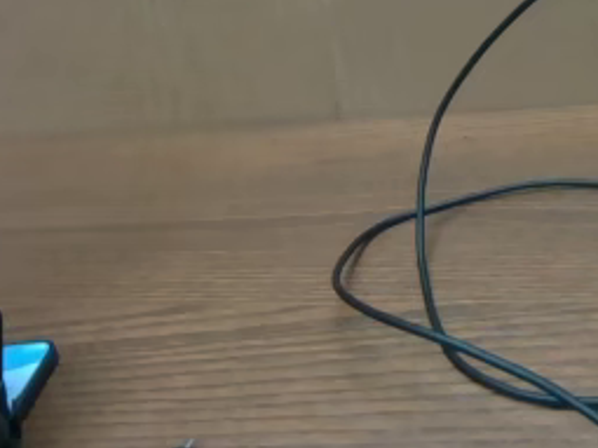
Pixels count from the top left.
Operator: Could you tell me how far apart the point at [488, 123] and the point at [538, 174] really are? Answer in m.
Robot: 0.10
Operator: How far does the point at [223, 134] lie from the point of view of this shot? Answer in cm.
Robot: 67
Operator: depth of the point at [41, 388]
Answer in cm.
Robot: 42
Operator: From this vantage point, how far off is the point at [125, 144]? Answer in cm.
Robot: 69
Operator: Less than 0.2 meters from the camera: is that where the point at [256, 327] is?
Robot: no
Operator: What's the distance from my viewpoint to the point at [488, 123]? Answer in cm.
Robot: 59
